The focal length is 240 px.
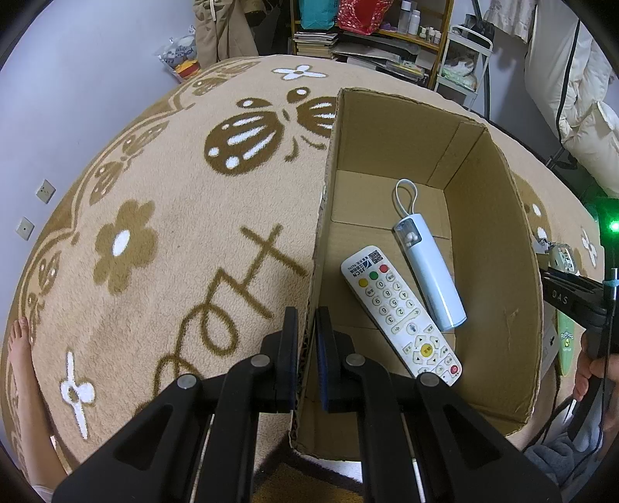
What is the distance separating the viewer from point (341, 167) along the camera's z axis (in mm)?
248

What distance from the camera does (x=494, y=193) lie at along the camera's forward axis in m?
0.148

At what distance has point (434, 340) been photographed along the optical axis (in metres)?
0.166

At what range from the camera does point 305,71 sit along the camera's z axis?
37.0 cm

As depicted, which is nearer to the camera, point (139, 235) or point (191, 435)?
point (191, 435)

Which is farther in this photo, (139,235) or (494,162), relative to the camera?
(139,235)

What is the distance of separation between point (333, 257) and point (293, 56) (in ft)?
1.735

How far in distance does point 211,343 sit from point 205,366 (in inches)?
0.91

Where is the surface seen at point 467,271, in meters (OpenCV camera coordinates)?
(0.149, 0.017, 0.184)

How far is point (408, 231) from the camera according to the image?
20.1cm

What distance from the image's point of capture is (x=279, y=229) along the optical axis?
22.7cm

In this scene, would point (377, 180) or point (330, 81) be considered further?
point (330, 81)

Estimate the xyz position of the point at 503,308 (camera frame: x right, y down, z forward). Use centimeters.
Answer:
(14.2, 4.0, 12.6)

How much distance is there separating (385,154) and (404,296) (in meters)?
0.140

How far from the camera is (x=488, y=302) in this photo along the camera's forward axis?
14.4cm

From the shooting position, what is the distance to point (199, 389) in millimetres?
63
